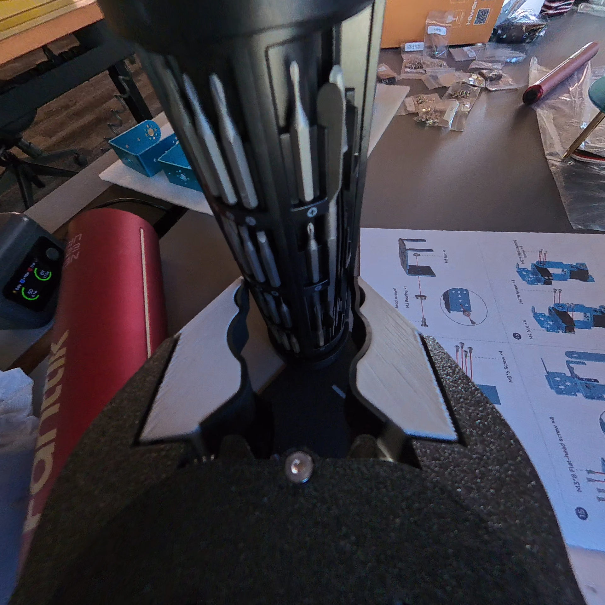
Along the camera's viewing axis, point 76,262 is 0.16 m out.
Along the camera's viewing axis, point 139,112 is 1.17 m out.
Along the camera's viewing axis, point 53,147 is 1.83 m out.
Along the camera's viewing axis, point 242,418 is 0.07 m out.
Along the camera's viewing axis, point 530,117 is 0.30 m out.
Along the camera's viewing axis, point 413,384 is 0.07 m out.
